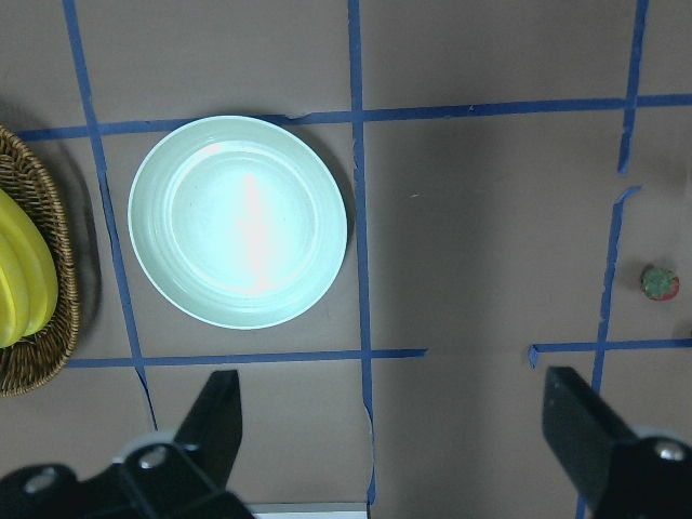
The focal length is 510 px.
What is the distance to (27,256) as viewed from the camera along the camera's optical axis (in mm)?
436

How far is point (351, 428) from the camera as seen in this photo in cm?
54.9

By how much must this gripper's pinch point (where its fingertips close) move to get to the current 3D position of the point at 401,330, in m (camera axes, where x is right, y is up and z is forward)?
(0.036, -0.035, 0.352)

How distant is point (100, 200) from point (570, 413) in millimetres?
462

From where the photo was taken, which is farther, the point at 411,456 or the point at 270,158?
the point at 411,456

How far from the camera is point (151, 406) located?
1.784 ft

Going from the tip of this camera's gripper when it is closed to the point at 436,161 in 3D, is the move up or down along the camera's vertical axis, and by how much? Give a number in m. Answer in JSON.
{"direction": "up", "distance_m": 0.125}

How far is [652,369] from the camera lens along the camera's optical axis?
521 mm

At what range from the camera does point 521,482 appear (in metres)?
0.568

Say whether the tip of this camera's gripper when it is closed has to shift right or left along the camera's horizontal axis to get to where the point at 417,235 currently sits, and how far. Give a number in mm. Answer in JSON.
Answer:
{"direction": "right", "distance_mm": 48}

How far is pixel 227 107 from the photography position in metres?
0.445

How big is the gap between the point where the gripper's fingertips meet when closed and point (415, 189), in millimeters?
325

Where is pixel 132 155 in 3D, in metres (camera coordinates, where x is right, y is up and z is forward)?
(-0.202, 0.093, 0.459)

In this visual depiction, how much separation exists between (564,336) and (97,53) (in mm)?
508

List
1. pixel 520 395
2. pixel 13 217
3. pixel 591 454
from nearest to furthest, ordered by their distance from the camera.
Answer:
1. pixel 591 454
2. pixel 13 217
3. pixel 520 395

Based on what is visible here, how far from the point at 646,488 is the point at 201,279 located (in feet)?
1.465

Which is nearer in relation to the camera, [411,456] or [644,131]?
[644,131]

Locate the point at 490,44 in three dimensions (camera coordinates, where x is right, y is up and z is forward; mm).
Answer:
(114, 179, 425)

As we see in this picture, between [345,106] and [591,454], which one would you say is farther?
[345,106]

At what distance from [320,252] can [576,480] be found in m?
0.365

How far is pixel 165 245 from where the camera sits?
0.474m

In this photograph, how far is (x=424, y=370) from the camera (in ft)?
1.721

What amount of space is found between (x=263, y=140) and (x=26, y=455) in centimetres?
45.5

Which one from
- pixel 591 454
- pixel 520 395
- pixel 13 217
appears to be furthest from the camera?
pixel 520 395

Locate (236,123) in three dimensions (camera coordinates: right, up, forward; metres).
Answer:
(-0.101, 0.114, 0.432)

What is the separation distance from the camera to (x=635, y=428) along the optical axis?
543 mm

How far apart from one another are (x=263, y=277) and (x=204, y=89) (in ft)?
0.582
